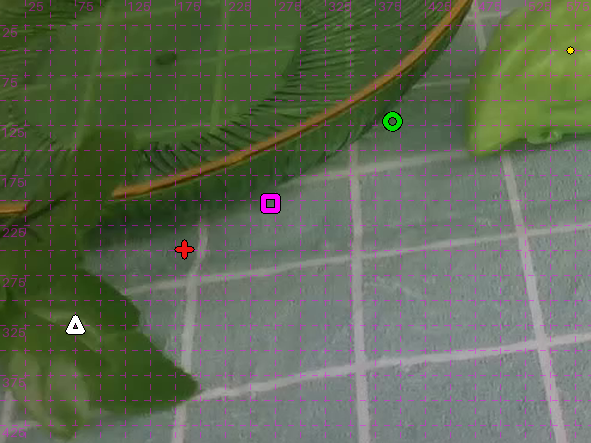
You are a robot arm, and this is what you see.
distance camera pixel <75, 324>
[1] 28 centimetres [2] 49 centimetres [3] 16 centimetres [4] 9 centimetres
[1] 28 centimetres
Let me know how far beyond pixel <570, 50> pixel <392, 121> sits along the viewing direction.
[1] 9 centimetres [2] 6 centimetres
[2] 6 centimetres
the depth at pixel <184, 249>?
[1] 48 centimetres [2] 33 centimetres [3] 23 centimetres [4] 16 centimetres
[2] 33 centimetres
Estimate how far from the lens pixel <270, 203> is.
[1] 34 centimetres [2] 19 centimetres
[1] 34 centimetres
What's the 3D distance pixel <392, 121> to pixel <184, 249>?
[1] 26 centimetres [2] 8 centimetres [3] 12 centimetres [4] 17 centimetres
[2] 8 centimetres
